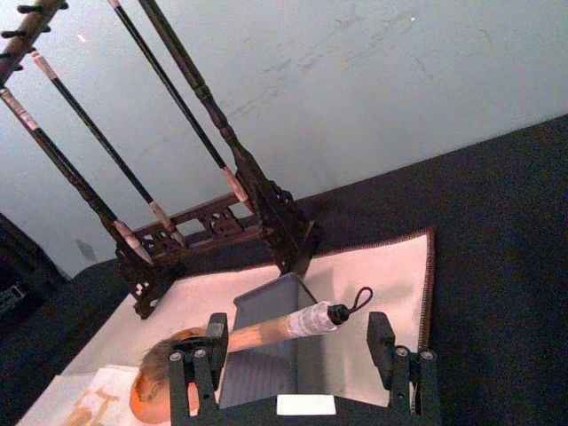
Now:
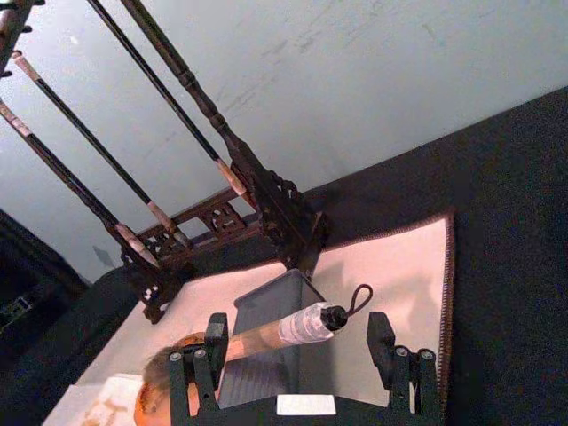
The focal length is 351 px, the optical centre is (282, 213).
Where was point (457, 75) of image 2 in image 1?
[443, 106]
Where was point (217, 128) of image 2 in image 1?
[227, 138]
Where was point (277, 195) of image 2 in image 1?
[276, 203]
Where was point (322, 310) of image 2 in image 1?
[328, 307]
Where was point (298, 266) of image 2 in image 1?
[293, 270]
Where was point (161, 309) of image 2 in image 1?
[151, 305]
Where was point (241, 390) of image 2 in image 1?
[243, 379]
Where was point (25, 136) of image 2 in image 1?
[32, 130]
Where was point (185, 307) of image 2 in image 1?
[176, 304]
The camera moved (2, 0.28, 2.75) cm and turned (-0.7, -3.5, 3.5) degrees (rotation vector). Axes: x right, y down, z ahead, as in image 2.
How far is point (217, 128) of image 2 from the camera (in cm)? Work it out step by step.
Match in image 1: (227, 138)
Lens distortion: small
Corrected for the turn = (227, 138) rotated by (0.7, 3.5, -3.5) degrees = (244, 137)
Parallax in x = 244 - 217 = 27 px
Pixels from centre = 244 - 282 = -38 px
Depth = (focal length * move right - pixels from centre * move ahead) / parallax = (351 * 2 - (-38) * 2.75) / 27 = (702 - (-104.5)) / 27 = 806.5 / 27 = 29.9 cm
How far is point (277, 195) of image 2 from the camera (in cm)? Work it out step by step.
Match in image 1: (276, 203)
Lens distortion: small
Corrected for the turn = (276, 203) rotated by (0.7, 3.5, -3.5) degrees = (297, 198)
Parallax in x = 297 - 277 = 20 px
Pixels from centre = 297 - 282 = 15 px
Depth = (focal length * move right - pixels from centre * move ahead) / parallax = (351 * 2 - 15 * 2.75) / 20 = (702 - 41.25) / 20 = 660.75 / 20 = 33.0 cm
